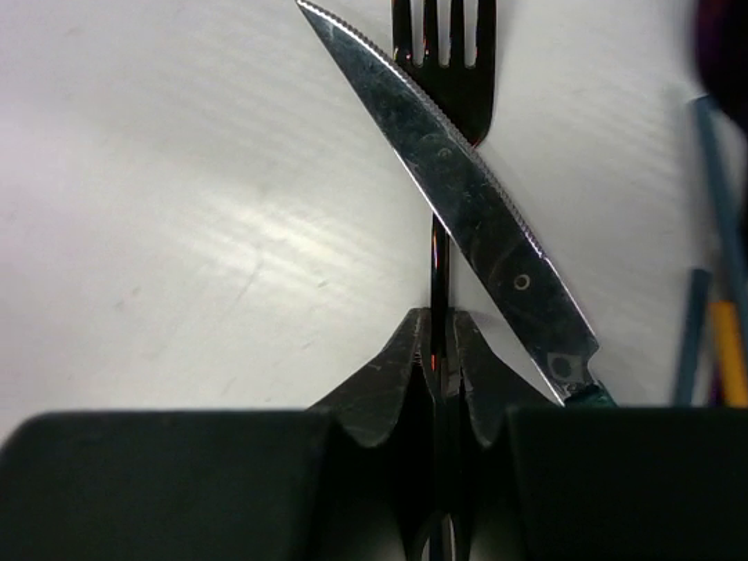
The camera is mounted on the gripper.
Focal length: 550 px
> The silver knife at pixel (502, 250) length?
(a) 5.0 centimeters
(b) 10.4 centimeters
b
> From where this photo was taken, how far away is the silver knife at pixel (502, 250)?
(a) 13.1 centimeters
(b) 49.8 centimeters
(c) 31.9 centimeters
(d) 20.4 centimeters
a
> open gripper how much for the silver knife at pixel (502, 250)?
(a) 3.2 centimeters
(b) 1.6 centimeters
b
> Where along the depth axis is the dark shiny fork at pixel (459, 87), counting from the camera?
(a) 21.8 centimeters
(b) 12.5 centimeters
b
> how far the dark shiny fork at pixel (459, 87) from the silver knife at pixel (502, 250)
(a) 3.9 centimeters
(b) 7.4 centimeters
a
